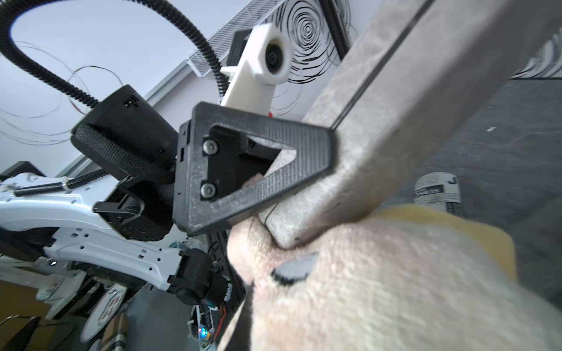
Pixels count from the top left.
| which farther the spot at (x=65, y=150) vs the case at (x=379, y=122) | the spot at (x=65, y=150) |
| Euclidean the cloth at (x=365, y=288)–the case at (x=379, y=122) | 4.7 cm |
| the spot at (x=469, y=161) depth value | 35.6 cm |
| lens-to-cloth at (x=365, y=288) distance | 4.8 cm |
